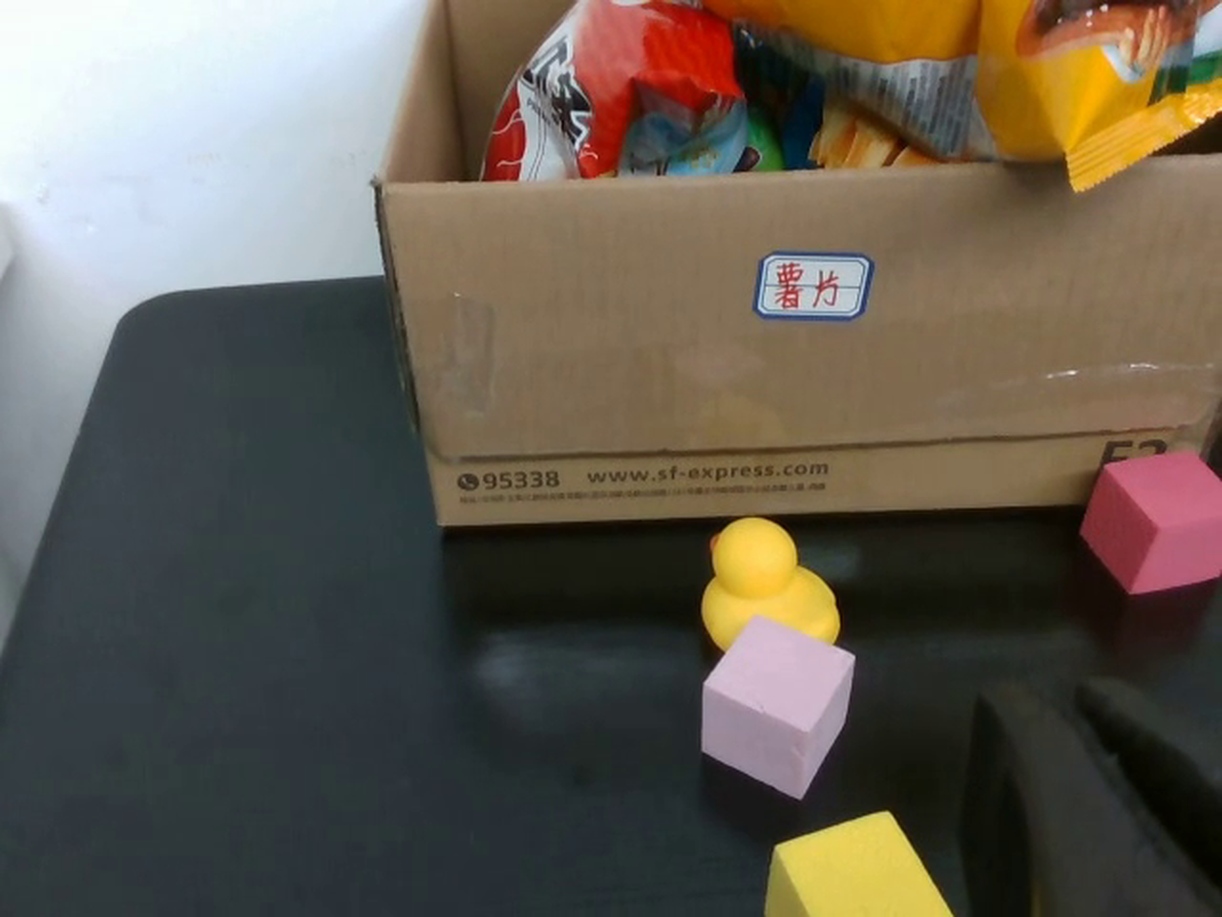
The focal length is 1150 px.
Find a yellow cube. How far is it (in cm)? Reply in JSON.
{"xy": [860, 868], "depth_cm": 31.7}
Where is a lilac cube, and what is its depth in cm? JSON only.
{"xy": [778, 688], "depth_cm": 36.9}
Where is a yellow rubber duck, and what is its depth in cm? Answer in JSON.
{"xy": [757, 574], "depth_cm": 41.1}
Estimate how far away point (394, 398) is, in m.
0.563
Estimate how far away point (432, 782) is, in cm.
38.8
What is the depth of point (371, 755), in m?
0.398
